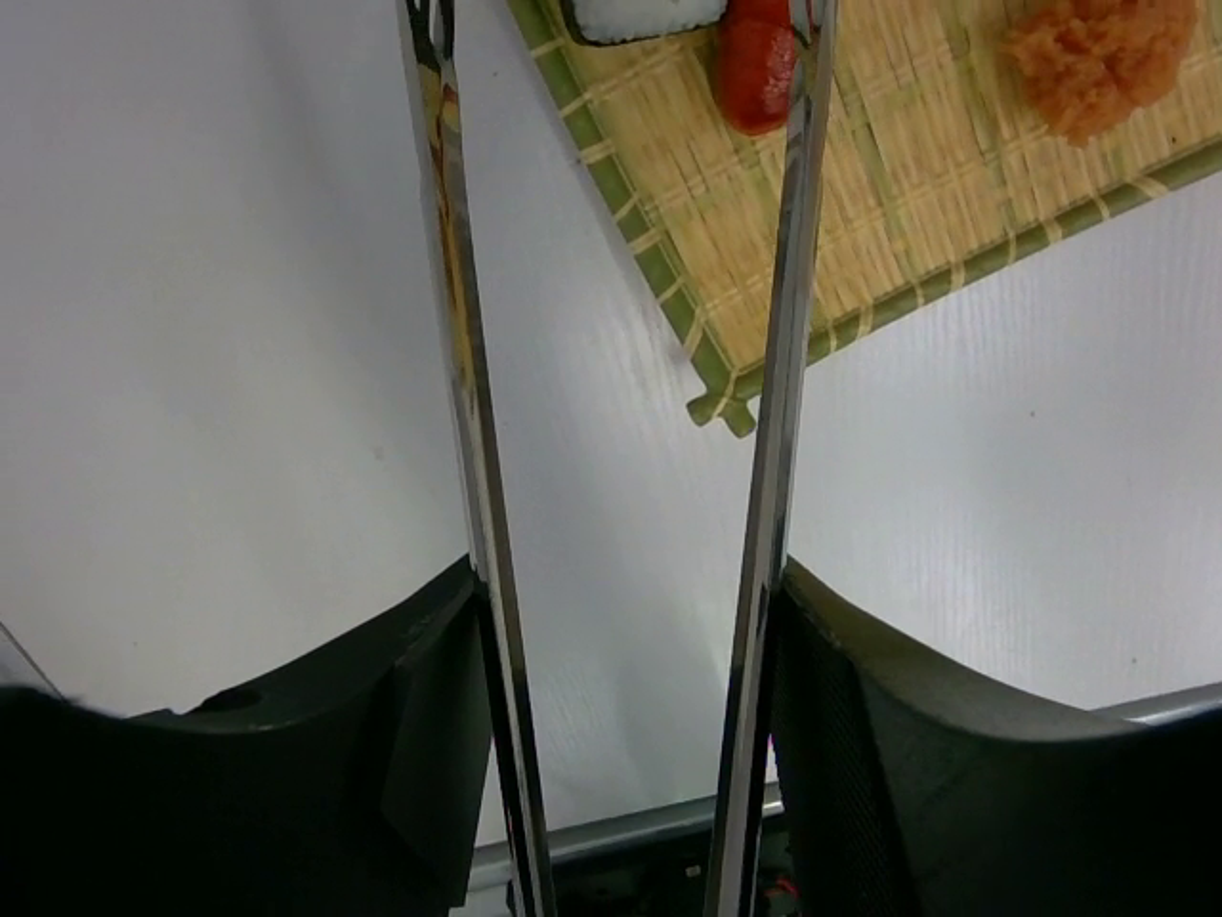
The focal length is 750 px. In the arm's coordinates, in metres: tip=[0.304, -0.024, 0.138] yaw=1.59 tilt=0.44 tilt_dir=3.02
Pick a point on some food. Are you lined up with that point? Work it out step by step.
Food: at (1096, 58)
Spot straight below the gripper: (606, 365)
Offset right in the image ≈ 0.128 m
Offset up in the image ≈ 0.093 m
Image right, in the arm's axes = (cos(yaw), sin(yaw)) = (cos(1.59), sin(1.59)) = (-0.019, 1.000)
Image up, in the arm's axes = (-sin(yaw), cos(yaw)) = (-1.000, -0.019)
Move = offset right × image right + offset up × image up = 0.128 × (-0.019, 1.000) + 0.093 × (-1.000, -0.019) = (-0.095, 0.126) m
New position = tip + move = (0.304, -0.024) + (-0.095, 0.126) = (0.209, 0.102) m
Length of the move = √((-0.095)² + 0.126²) = 0.158 m
Lined up (within 0.02 m)? 0.158 ≥ 0.02, so no
